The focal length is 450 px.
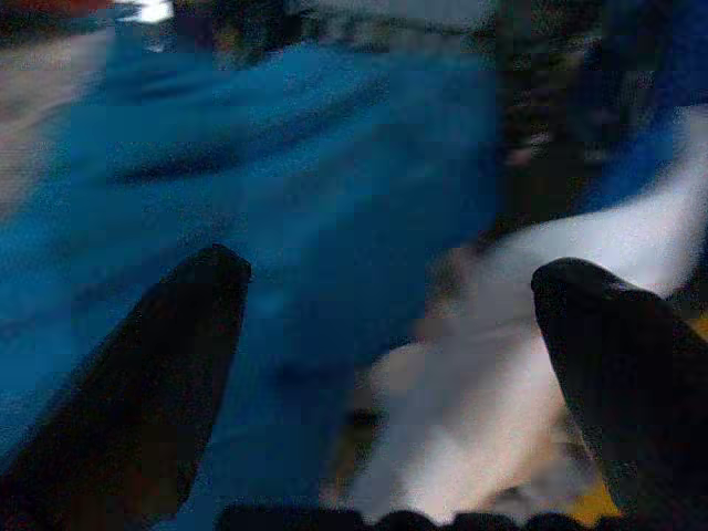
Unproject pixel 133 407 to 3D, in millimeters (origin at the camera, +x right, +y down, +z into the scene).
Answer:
(-29, 20, 60)

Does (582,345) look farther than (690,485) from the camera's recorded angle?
Yes

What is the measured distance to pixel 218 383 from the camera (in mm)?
88

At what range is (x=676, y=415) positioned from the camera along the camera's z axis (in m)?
0.06

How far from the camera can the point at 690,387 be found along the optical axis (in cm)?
6.2

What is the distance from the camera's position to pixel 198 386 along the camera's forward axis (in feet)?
0.25

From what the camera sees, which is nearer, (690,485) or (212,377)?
(690,485)

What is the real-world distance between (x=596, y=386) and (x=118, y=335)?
0.267 feet

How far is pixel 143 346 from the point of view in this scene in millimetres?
66

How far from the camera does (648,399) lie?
0.218 feet

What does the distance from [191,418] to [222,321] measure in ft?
0.07

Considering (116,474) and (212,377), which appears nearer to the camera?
(116,474)

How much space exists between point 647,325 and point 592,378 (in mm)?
17

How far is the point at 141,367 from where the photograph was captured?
0.06 metres

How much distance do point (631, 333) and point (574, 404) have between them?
0.03 meters

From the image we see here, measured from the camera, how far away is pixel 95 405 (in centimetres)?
5.8

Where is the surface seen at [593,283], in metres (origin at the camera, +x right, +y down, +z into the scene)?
(0.045, 0.005, 0.084)

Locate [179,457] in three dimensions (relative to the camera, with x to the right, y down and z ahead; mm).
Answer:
(-28, 32, 71)

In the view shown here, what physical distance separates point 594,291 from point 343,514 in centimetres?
5.9

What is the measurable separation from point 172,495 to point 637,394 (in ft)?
0.24

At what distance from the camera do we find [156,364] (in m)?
0.07
